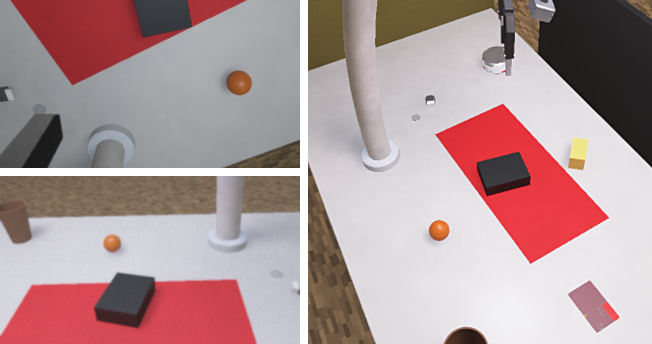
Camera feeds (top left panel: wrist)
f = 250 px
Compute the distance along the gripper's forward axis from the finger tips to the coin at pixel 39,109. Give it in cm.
33 cm
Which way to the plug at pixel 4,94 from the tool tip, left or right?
Left
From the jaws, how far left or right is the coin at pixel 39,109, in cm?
22 cm left
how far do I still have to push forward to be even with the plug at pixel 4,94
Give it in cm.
31 cm
